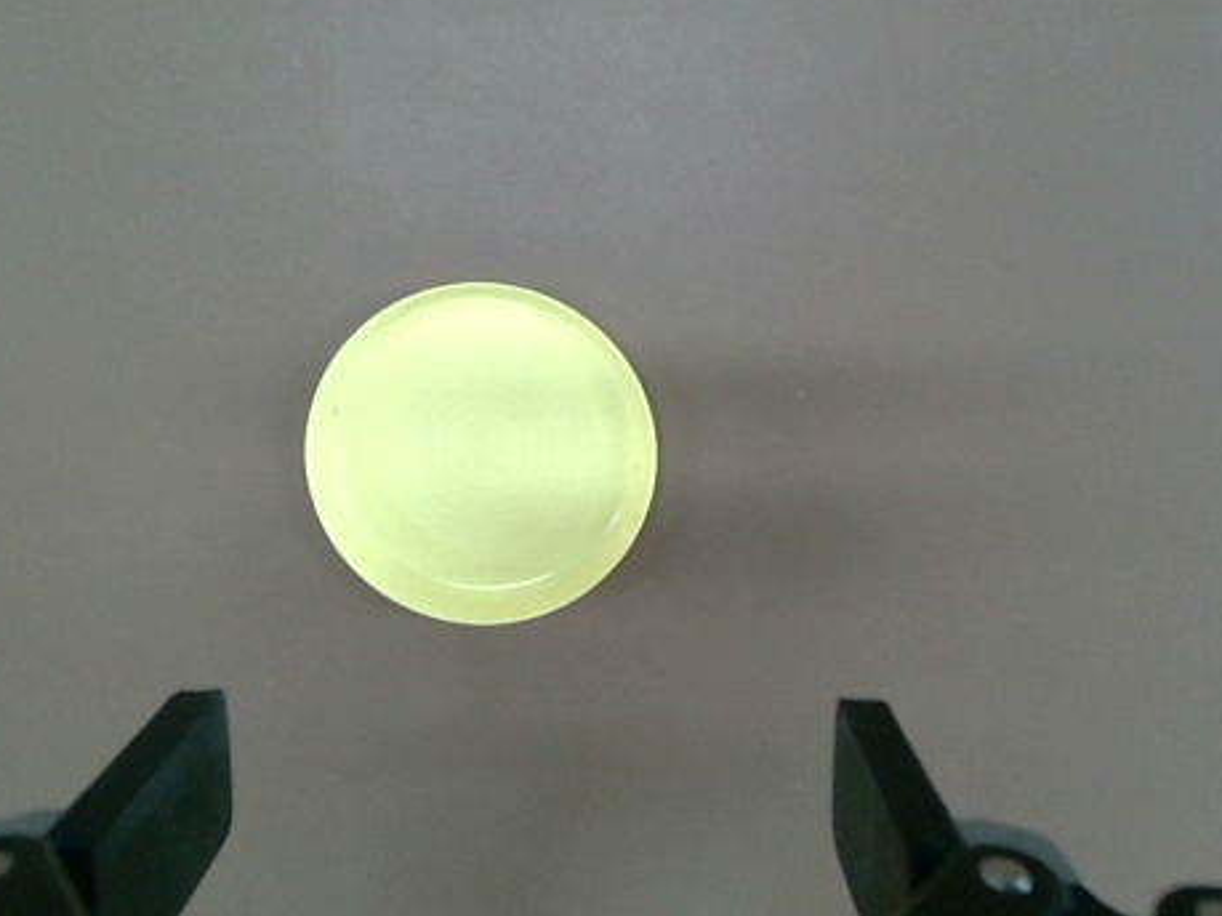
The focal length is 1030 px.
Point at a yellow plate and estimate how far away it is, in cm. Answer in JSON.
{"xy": [480, 427], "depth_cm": 55.4}
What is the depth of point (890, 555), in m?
0.567
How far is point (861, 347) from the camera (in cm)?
55.3
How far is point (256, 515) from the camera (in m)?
0.564
